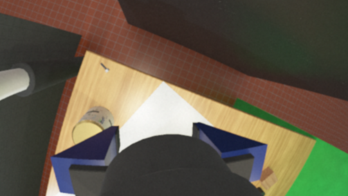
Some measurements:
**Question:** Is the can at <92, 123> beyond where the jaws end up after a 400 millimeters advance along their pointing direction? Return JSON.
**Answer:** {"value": false}

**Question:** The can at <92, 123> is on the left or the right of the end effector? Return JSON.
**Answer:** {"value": "left"}

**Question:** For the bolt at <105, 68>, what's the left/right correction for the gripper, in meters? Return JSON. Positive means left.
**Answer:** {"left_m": 0.095}

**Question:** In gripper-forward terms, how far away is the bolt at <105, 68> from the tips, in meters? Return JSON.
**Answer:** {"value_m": 0.302}

